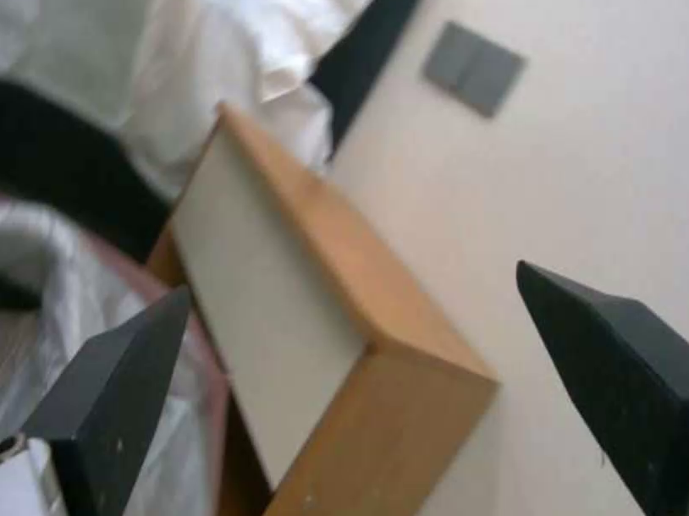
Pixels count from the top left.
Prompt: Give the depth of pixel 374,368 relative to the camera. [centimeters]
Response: Around 36.6cm.

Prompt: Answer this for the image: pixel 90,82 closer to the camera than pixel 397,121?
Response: Yep.

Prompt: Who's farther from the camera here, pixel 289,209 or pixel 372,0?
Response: Pixel 372,0.

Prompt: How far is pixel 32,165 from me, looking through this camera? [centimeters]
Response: Around 54.7cm.

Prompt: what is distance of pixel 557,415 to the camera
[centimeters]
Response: Around 55.5cm.

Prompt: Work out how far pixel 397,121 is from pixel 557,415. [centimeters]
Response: Around 47.1cm.

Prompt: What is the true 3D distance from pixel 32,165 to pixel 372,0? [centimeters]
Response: Around 61.8cm.

